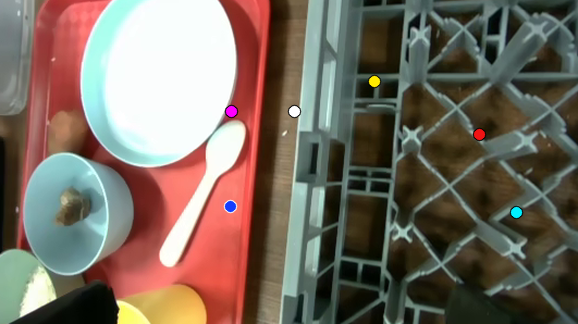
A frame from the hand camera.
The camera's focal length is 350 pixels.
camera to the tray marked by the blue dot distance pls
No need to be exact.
Around 13 in.

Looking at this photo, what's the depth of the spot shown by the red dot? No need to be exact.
Somewhere near 10 in.

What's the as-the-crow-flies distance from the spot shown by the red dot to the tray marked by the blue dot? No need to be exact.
Roughly 8 in in a straight line.

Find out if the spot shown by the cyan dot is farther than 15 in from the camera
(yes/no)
No

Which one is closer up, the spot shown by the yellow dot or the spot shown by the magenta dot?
Should be the spot shown by the yellow dot.

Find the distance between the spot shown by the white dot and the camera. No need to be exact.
It's 12 in away.

